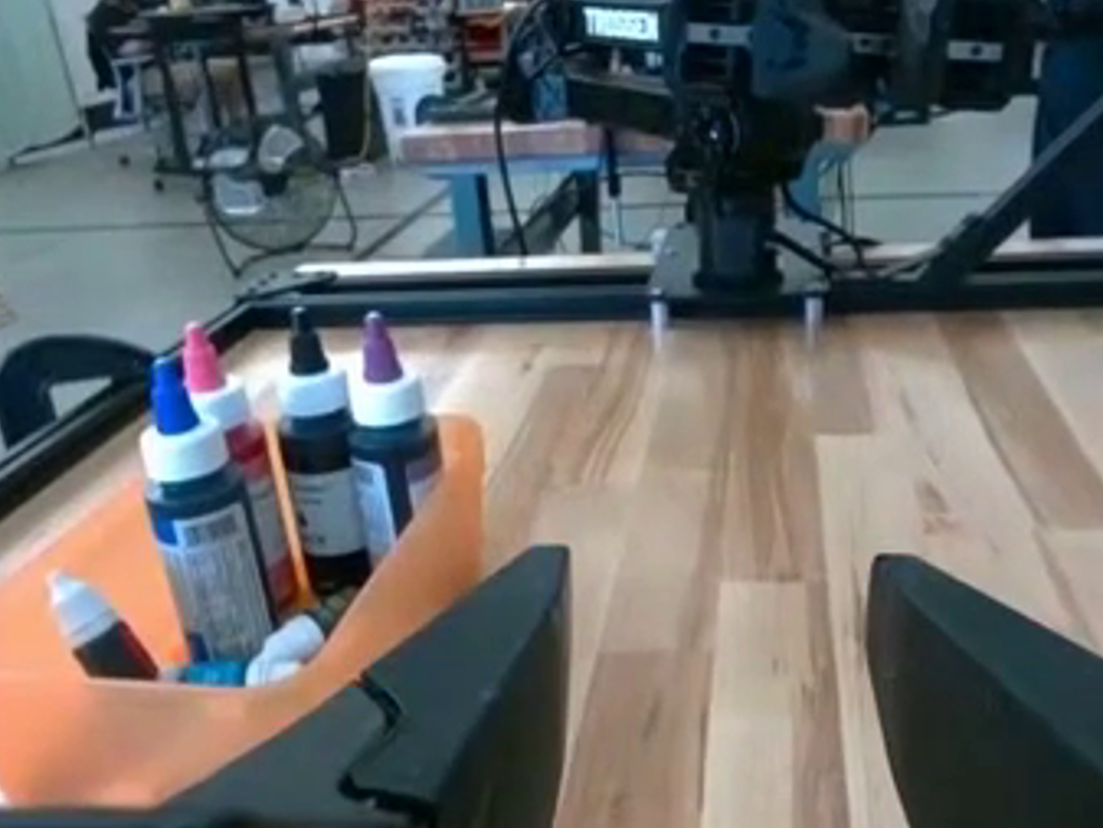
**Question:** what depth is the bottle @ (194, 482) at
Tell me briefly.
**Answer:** From the lens, the bottle @ (194, 482) is about 14.5 inches away.

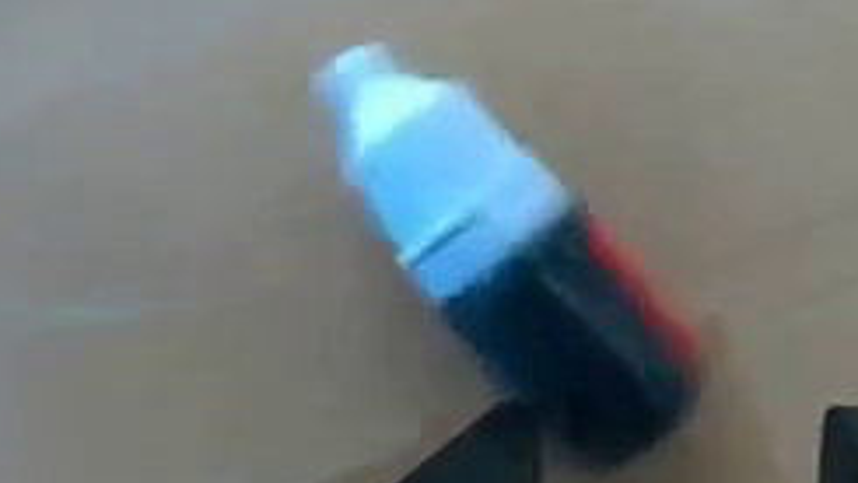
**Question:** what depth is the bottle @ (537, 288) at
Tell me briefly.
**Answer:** From the lens, the bottle @ (537, 288) is about 4.5 inches away.

